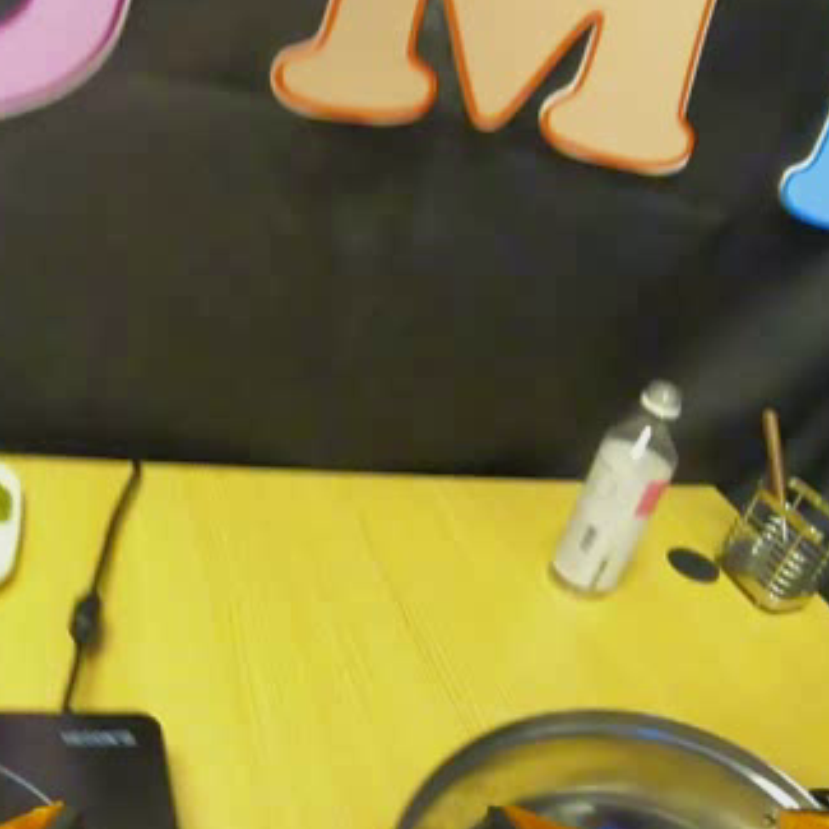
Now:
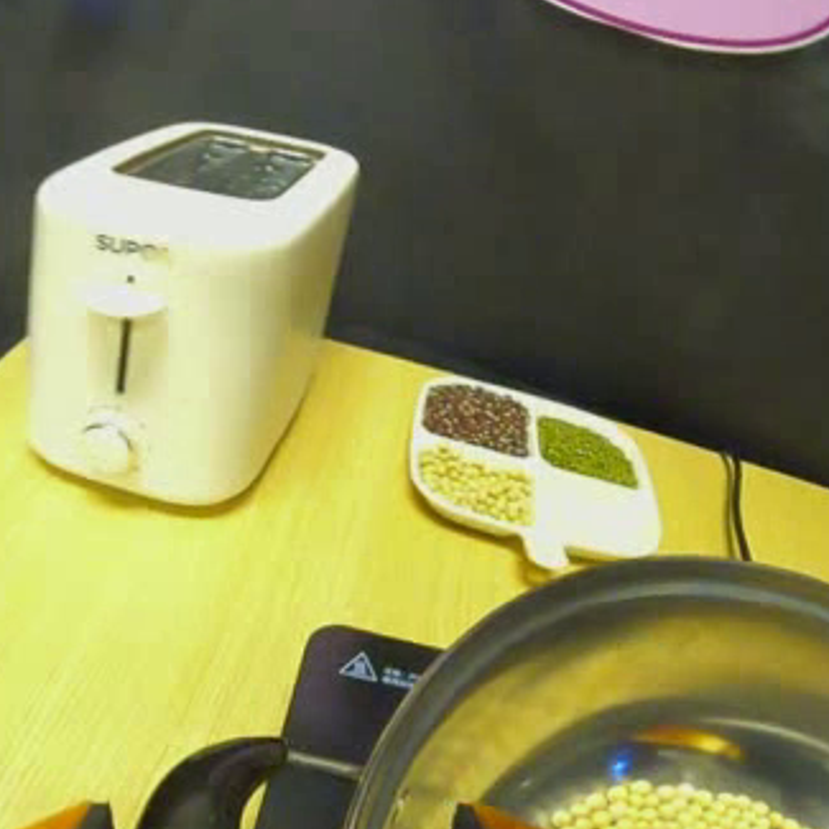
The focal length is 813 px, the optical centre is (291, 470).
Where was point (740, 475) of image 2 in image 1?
[143, 481]
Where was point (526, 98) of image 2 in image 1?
out of view
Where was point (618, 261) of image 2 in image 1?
out of view
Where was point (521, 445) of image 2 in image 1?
out of view
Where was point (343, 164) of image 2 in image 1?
out of view
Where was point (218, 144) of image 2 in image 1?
out of view
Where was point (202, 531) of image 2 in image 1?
out of view
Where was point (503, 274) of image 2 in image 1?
out of view
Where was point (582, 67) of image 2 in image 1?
out of view
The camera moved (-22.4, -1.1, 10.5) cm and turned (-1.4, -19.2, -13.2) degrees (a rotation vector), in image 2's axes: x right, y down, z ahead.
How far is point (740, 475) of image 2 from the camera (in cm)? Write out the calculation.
Same point in image 1: (143, 481)
Lens distortion: too large to triangulate
Depth ≈ 53.0 cm
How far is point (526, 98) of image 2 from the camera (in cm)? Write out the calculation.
Same point in image 1: out of view, so can't triangulate
Depth ≈ 44.8 cm
